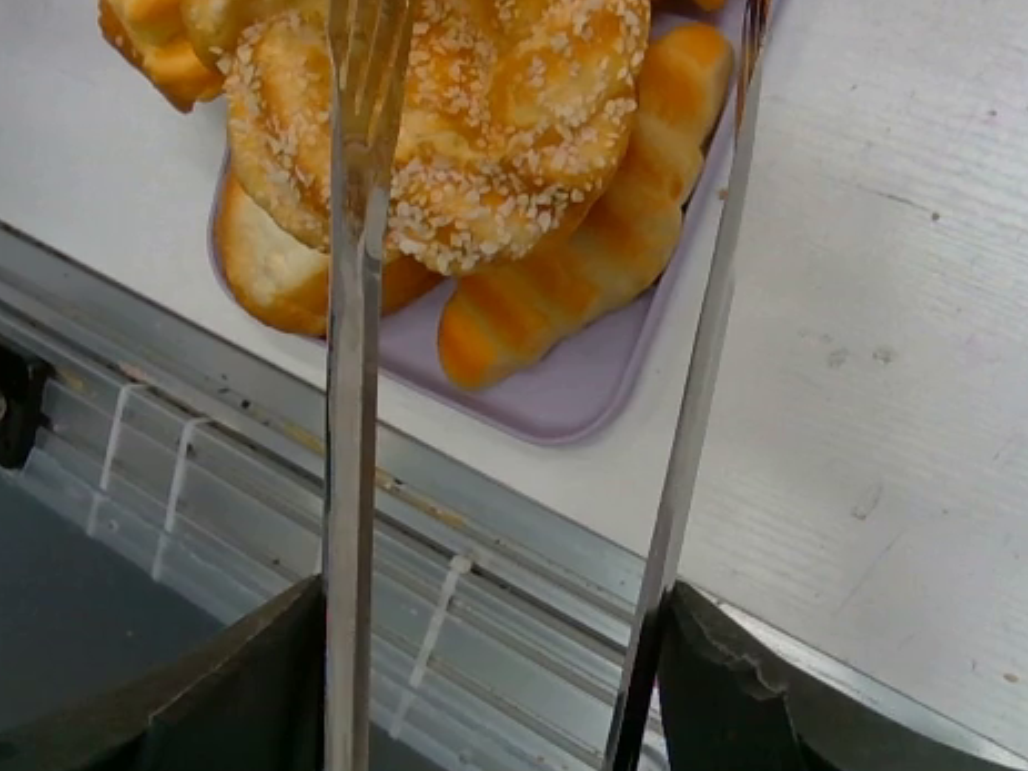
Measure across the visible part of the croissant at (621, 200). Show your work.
True size ≈ 14.9 cm
Edge pixels: (471, 387), (731, 65)
Size in pixels = √((731 - 471)² + (387 - 65)²) = 414 px
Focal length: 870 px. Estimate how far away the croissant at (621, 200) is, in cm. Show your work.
Distance = focal length × true size / size in pixels = 870 × 14.9 / 414 = 31.3 cm
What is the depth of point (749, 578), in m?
0.333
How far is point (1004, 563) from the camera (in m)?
0.295
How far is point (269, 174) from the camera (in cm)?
22.5
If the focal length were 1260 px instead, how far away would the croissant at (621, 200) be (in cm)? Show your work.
Distance = focal length × true size / size in pixels = 1260 × 14.9 / 414 = 45.3 cm
